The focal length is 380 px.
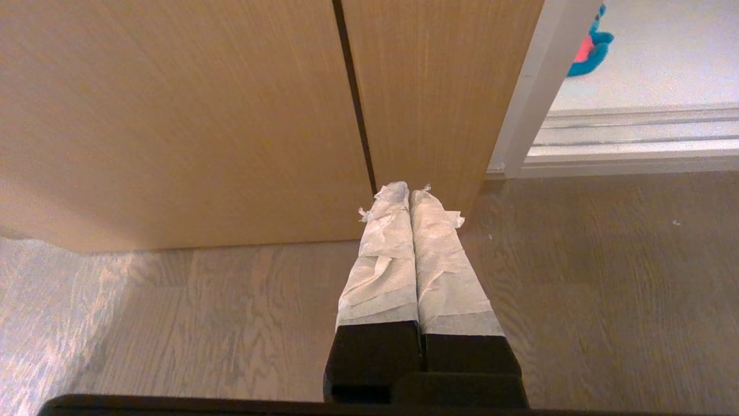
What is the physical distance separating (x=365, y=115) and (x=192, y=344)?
56.4 centimetres

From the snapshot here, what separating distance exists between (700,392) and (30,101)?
97.4 cm

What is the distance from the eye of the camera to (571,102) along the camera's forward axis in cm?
74.5

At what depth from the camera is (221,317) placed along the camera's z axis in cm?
71.3

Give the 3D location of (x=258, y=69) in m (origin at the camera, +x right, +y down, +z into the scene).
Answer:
(-0.101, -0.131, 0.339)

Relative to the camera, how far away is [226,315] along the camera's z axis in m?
0.71

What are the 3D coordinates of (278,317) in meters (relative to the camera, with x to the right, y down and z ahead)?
(-0.172, 0.194, 0.703)

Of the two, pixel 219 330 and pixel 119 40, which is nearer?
pixel 119 40

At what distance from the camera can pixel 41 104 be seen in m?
0.37

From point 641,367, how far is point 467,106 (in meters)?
0.55

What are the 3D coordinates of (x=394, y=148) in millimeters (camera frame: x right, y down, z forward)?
(30, -79, 456)

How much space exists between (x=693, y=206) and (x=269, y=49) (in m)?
0.82

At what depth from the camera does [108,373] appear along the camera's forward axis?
2.265 ft

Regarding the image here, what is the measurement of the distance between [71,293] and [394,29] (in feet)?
2.76

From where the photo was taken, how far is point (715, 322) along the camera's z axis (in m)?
0.63

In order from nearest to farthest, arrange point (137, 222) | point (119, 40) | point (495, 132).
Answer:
point (119, 40) → point (495, 132) → point (137, 222)

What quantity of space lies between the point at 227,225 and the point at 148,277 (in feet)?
0.84

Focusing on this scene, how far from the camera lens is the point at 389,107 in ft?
1.28

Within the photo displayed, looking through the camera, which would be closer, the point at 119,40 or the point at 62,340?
the point at 119,40

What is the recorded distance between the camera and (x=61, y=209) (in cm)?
58.7

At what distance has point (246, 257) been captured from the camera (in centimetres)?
75.7

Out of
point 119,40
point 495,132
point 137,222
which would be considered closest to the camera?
point 119,40

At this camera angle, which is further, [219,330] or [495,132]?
[219,330]
